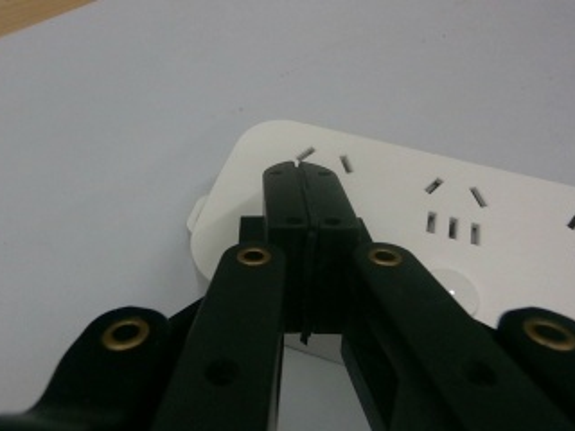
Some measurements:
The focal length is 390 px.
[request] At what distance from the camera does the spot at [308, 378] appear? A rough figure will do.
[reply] 0.12 meters.
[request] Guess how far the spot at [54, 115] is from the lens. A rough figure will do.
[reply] 0.18 meters.
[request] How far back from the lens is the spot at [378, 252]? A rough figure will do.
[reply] 0.08 meters.
